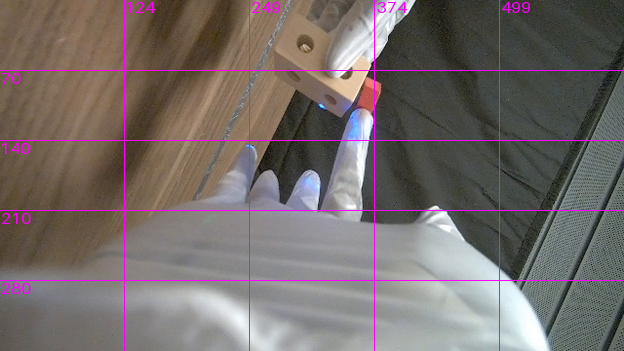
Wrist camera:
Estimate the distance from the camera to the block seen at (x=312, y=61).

about 14.1 centimetres

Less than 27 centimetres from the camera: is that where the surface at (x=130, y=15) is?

yep

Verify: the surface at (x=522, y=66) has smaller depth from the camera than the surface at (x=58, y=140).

nope

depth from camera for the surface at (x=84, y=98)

about 14.6 centimetres

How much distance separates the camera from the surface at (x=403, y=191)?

about 62.1 centimetres

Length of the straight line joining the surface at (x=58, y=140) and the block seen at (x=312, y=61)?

about 17.4 centimetres

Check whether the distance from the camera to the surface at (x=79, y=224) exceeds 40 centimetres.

nope

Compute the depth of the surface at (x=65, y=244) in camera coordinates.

about 18.1 centimetres

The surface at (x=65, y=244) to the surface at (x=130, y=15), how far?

about 17.7 centimetres

